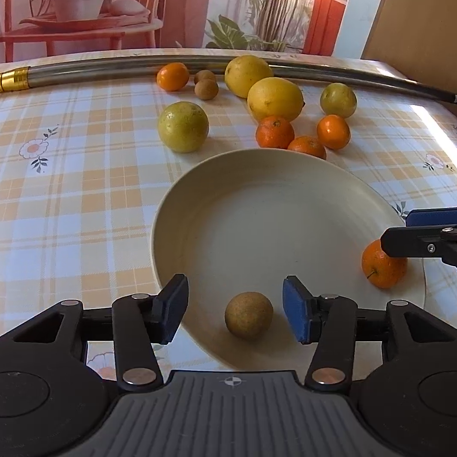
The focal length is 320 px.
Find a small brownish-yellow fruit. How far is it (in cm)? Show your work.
Position in the image: (250, 309)
Endpoints: (237, 337), (260, 292)
Size in pixels = √((260 - 237)² + (337 - 292)²) = 51 px
Real size ≈ 2.9 cm
Distance = focal length × real size / size in pixels = 320 × 2.9 / 51 = 18.2 cm
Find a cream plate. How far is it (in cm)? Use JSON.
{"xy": [250, 218], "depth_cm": 24.8}
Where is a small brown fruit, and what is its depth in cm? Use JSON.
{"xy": [205, 73], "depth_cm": 37.5}
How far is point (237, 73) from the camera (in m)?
0.356
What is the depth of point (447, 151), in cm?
40.8
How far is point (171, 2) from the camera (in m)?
0.679
